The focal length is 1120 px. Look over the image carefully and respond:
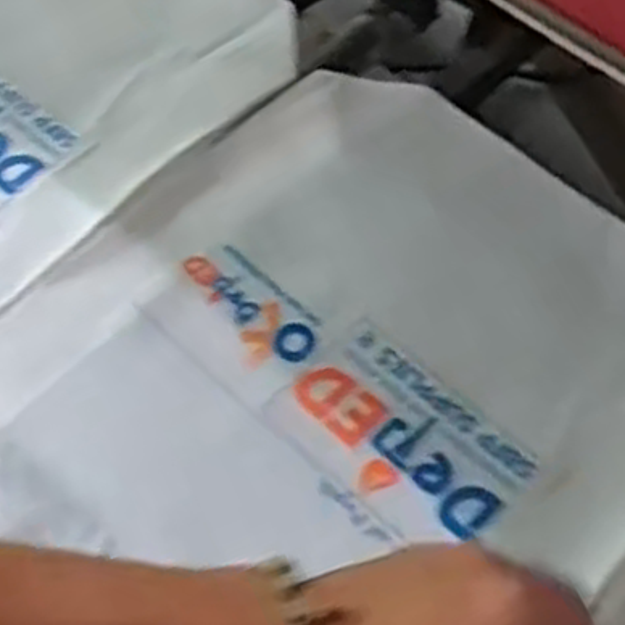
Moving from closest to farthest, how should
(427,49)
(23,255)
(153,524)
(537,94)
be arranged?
(153,524), (23,255), (427,49), (537,94)

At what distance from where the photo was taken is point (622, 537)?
591 millimetres

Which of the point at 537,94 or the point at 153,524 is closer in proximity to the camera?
the point at 153,524

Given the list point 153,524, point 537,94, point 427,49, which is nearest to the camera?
point 153,524

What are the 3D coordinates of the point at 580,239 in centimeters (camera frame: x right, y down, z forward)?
(15.9, -4.4, 70.5)

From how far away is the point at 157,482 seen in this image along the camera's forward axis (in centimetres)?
58.5

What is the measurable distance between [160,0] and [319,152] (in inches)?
7.17

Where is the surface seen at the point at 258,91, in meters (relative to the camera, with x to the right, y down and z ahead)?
(-0.036, -0.142, 0.720)

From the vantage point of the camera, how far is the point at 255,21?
76.2 centimetres

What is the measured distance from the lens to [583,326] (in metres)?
0.67

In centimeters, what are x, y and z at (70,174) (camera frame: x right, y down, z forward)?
(-14.7, -8.4, 66.5)

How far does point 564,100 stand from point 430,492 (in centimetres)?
57.4

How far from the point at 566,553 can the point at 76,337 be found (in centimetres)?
28.3

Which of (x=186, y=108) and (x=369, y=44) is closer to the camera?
(x=186, y=108)

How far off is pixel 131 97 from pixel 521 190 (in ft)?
0.82

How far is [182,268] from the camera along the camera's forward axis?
0.65 m

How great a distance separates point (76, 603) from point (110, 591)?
0.01 m

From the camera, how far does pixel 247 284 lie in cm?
65.0

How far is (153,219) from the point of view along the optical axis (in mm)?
657

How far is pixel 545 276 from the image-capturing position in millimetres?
689

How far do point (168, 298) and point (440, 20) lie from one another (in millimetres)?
366

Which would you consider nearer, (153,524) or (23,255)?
(153,524)

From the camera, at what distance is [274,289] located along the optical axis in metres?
0.65
